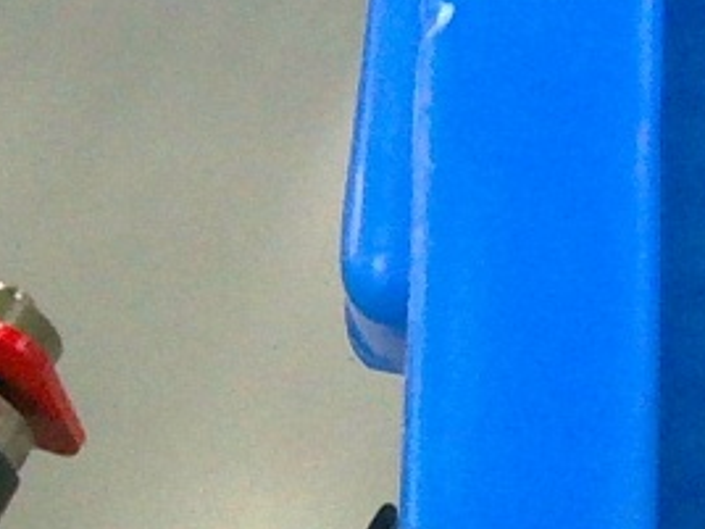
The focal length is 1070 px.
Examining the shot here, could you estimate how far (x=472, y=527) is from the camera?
6.3 centimetres

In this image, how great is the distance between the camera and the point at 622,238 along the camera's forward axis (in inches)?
2.55

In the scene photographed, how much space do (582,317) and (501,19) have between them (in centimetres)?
2.0

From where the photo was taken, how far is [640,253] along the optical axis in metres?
0.06

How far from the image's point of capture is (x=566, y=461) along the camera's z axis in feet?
0.21

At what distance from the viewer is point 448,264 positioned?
0.215 feet

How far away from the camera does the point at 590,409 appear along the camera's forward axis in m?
0.06

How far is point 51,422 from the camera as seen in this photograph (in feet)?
1.57

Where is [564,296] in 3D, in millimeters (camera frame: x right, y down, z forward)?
(13, 2, 65)

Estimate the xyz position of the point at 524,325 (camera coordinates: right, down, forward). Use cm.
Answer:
(1.1, 0.4, 6.5)

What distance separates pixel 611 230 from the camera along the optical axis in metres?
0.07

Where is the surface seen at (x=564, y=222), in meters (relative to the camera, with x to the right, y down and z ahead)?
(0.013, -0.003, 0.066)

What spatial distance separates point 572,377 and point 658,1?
2.6 cm

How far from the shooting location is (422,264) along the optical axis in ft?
0.22
